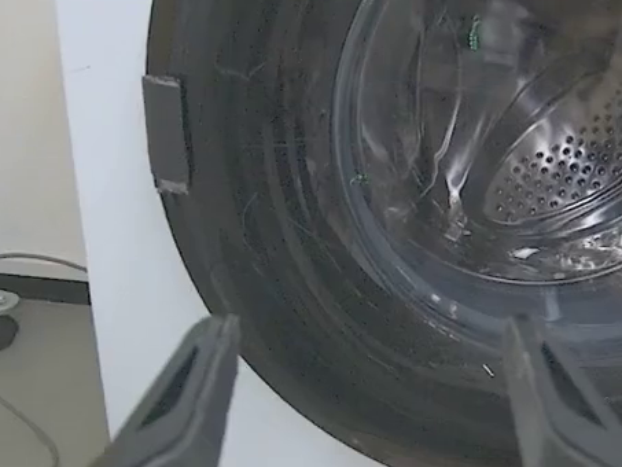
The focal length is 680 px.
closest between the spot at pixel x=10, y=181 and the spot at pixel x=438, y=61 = spot at pixel x=438, y=61
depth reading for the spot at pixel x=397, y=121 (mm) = 427
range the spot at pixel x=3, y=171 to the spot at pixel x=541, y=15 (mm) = 901
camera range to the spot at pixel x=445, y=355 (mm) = 446
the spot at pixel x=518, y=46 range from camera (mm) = 405
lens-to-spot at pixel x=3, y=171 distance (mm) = 1072
